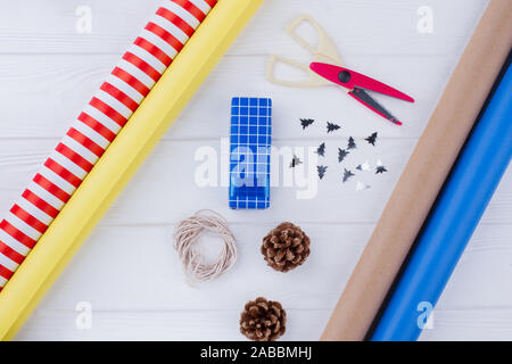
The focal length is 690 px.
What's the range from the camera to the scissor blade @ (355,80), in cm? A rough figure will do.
Roughly 74 centimetres
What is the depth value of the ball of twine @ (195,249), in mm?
Roughly 745 millimetres
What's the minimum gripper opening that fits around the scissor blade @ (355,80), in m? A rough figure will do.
Roughly 0.02 metres
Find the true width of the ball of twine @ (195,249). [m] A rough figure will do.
Roughly 0.07 metres
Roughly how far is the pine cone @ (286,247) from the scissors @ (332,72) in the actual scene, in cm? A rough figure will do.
Roughly 19 centimetres
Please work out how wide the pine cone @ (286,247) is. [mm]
Roughly 50 millimetres
